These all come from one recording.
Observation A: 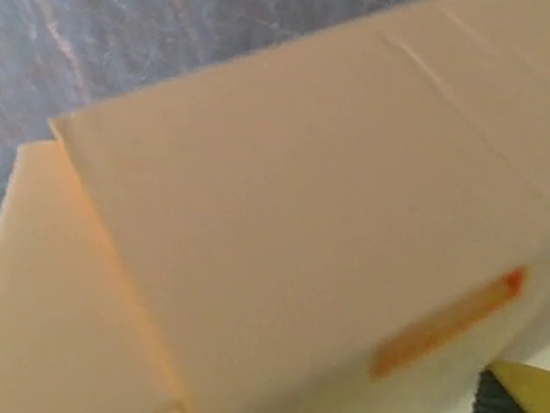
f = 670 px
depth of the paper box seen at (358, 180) About 8.4 cm.
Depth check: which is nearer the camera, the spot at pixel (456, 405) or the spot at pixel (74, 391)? The spot at pixel (74, 391).
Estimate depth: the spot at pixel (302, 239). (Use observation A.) About 7.9 cm.
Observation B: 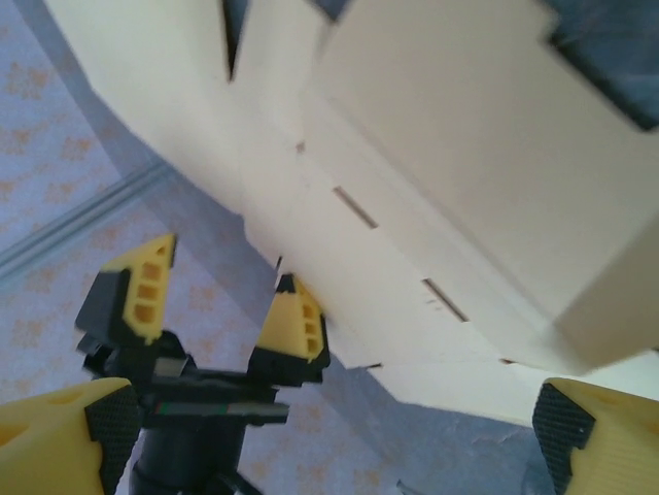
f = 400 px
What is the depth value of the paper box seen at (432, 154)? About 11.0 cm.
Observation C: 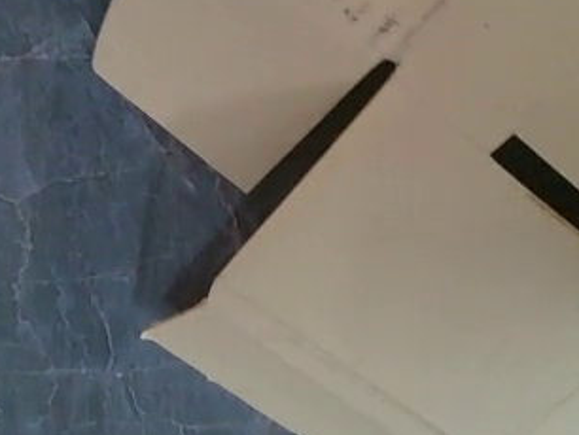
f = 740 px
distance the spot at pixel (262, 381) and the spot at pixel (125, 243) About 3.8 cm.
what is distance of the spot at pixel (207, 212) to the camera About 14.0 cm.
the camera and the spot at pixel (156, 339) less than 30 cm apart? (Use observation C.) Yes.
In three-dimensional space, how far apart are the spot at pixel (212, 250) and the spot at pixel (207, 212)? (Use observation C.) About 0.8 cm.
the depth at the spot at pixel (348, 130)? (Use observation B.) About 12.9 cm.
